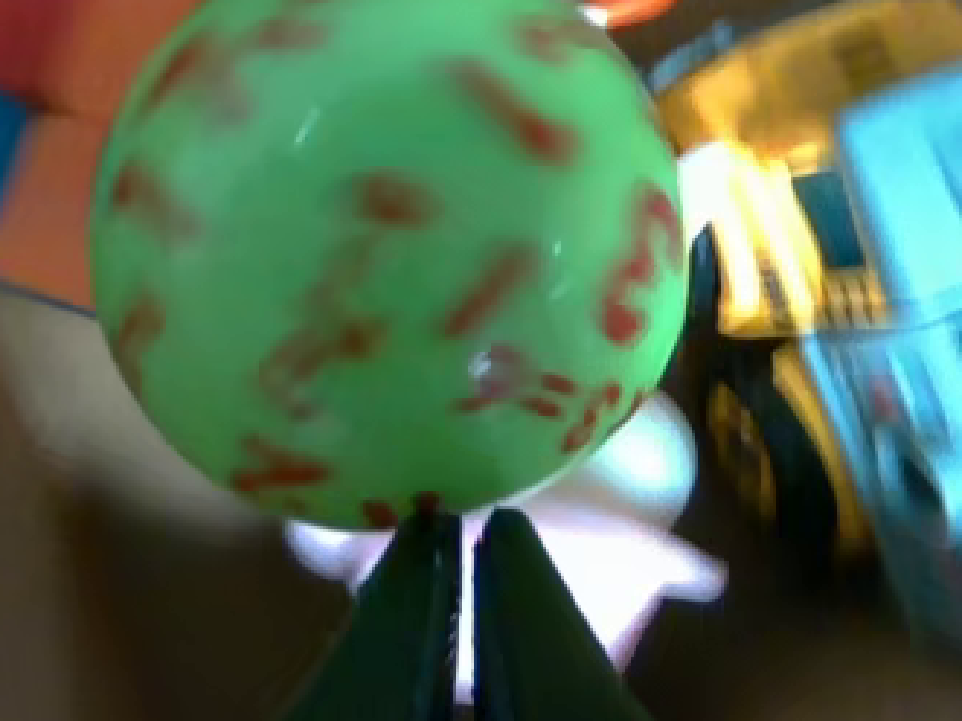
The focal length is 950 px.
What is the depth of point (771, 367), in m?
0.151
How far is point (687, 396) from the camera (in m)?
0.172
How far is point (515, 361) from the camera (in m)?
0.083
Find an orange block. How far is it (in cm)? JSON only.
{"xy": [33, 257], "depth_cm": 12.3}
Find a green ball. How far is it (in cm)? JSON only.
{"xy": [390, 234], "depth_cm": 8.2}
